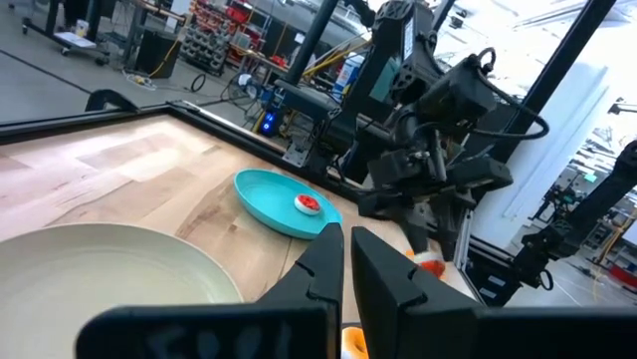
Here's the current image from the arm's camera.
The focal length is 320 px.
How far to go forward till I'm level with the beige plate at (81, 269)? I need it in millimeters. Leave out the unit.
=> 105
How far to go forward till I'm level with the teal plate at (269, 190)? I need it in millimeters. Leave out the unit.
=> 374
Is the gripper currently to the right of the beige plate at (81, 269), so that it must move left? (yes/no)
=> Yes
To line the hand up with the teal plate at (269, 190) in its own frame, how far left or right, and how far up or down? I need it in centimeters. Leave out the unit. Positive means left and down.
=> +9.3, +12.9
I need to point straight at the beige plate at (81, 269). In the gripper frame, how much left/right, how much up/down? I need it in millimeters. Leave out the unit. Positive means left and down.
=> +190, +87
